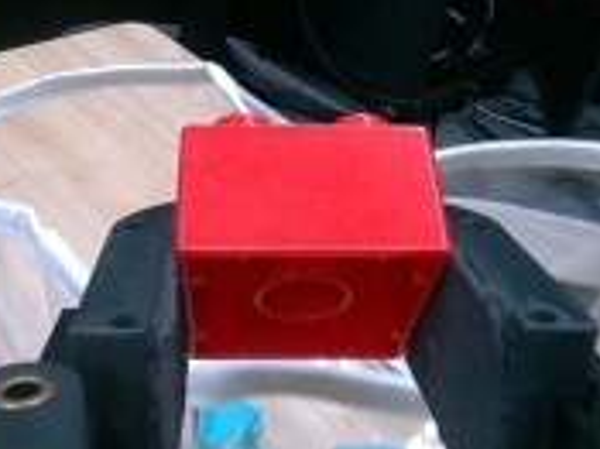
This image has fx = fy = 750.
- Under 0.31 m from the camera, the point at (32, 299)?
- yes
- In the actual world, the point at (32, 299) is how far from the point at (498, 111), in m?
- 1.99 m
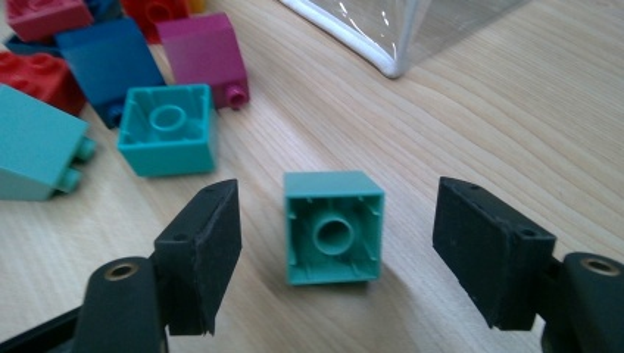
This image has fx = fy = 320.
- Under 0.4 m from the camera, the point at (300, 50)?
- yes
- In the actual world, the point at (365, 46) is how far from the point at (181, 93), in m?
- 0.11 m
